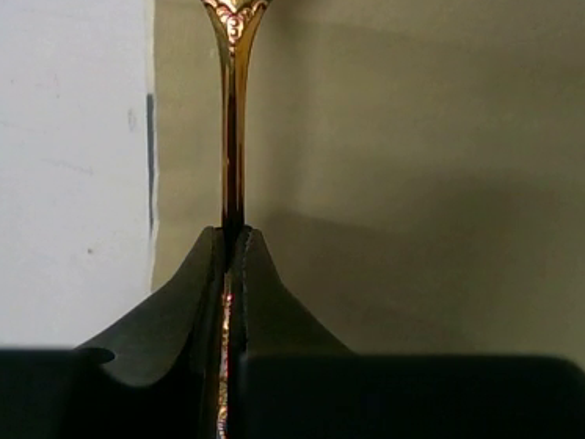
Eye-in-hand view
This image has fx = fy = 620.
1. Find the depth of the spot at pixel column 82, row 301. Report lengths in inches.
around 8.4 in
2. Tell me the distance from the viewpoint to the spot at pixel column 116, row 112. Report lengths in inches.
around 7.1 in
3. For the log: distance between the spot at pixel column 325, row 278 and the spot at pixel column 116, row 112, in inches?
around 3.1 in
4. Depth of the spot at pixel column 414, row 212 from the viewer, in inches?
around 5.8 in
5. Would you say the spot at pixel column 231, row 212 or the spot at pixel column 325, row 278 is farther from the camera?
the spot at pixel column 325, row 278
